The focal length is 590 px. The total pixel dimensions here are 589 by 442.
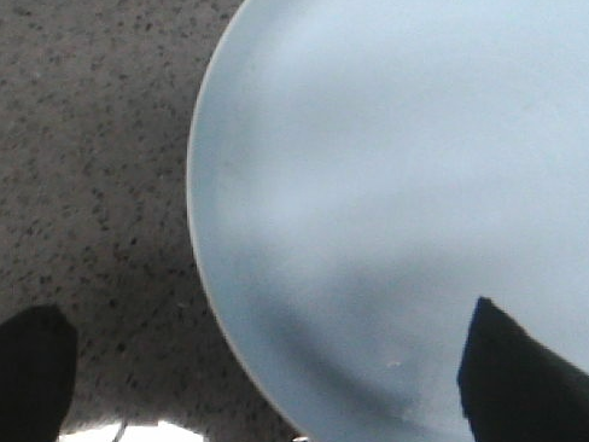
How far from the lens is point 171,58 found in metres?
0.195

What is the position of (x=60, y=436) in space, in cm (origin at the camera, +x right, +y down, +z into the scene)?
(-7.0, 6.5, 17.6)

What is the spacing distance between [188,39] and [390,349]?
0.394 feet

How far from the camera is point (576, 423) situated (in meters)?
0.077

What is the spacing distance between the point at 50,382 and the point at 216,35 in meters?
0.137

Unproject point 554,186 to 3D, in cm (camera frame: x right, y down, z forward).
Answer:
(8.4, -1.1, 19.7)

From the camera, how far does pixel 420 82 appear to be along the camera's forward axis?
19.9cm

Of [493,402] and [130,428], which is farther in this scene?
[130,428]

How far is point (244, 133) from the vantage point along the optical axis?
0.193 metres

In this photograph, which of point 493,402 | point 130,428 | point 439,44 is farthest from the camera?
point 439,44

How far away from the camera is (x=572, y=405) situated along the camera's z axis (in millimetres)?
78

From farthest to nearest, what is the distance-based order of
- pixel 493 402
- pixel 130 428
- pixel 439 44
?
pixel 439 44
pixel 130 428
pixel 493 402

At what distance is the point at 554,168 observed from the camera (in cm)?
19.8

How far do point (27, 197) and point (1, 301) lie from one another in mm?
33

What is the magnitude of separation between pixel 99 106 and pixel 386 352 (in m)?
0.121

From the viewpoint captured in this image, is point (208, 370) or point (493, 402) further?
point (208, 370)

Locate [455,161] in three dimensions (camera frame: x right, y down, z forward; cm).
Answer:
(5.3, -2.0, 19.6)

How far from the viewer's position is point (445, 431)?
0.184m

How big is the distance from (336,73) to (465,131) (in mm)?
47

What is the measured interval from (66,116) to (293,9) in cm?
8.3

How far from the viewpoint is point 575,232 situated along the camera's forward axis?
0.196m

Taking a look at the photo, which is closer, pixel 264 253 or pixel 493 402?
pixel 493 402

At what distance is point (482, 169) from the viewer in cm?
19.6
